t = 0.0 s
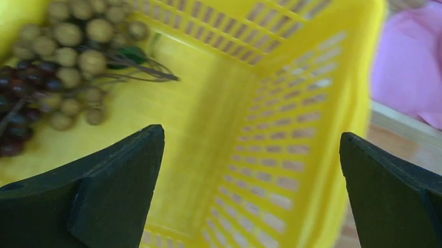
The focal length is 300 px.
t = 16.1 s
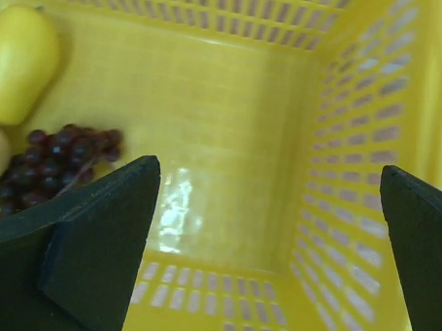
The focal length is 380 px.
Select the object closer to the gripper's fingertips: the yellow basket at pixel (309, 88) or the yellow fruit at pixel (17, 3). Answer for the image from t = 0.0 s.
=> the yellow basket
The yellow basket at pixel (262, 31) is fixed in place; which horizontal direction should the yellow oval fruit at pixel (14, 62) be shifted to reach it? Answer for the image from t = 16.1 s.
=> right
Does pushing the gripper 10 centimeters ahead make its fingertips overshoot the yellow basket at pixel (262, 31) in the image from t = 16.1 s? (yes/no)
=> no
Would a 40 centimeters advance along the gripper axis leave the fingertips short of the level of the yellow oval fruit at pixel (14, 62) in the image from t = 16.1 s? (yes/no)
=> no
